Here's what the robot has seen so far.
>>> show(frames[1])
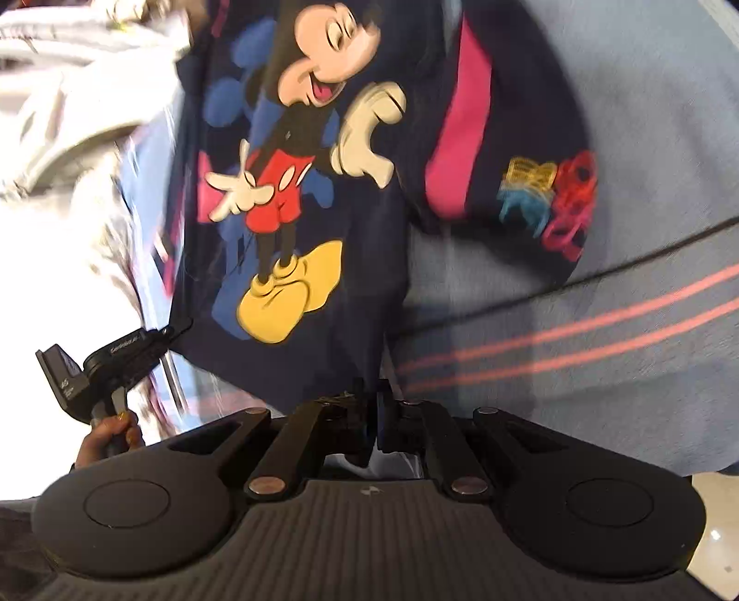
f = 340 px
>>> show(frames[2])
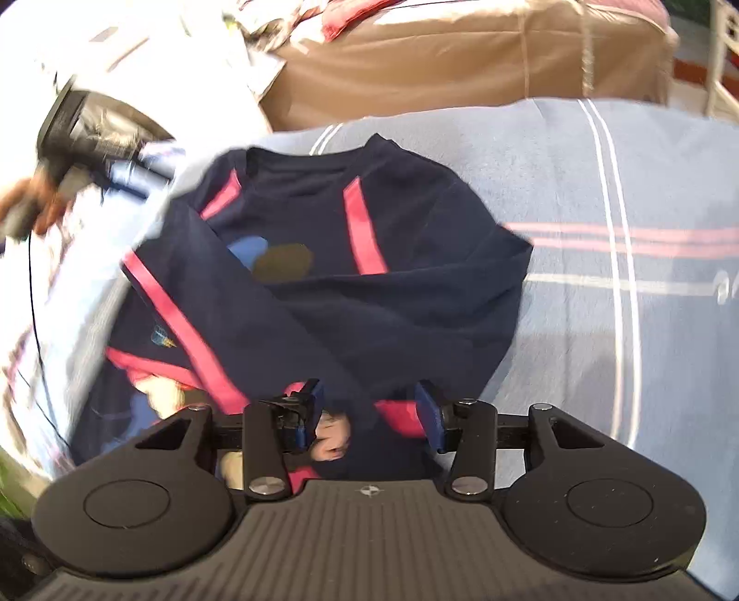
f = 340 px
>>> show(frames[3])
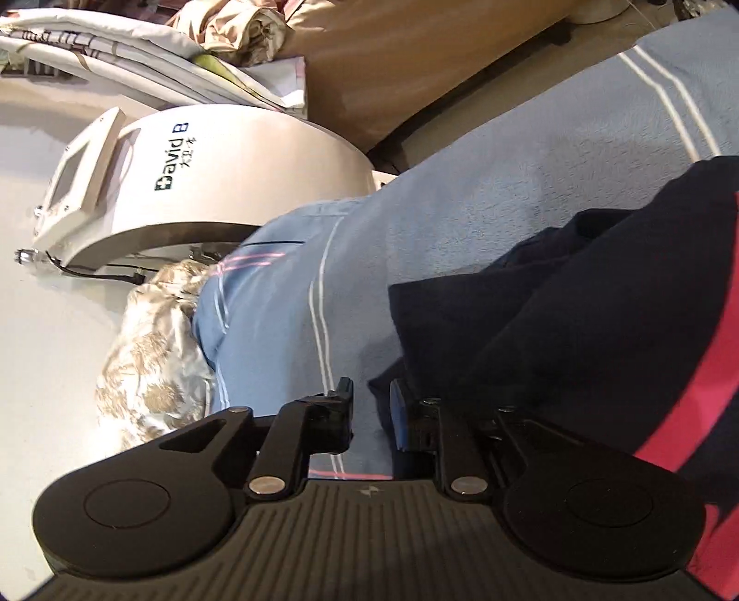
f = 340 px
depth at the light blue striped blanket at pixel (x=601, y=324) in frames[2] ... 196 mm.
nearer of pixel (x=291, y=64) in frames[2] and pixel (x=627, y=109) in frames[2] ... Pixel (x=627, y=109) in frames[2].
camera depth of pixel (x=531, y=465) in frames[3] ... 59 mm.
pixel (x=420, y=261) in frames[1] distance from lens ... 176 mm.
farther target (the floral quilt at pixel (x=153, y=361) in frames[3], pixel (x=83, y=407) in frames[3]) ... Pixel (x=83, y=407) in frames[3].
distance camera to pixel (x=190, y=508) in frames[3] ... 47 mm.
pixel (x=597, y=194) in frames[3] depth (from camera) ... 132 mm.
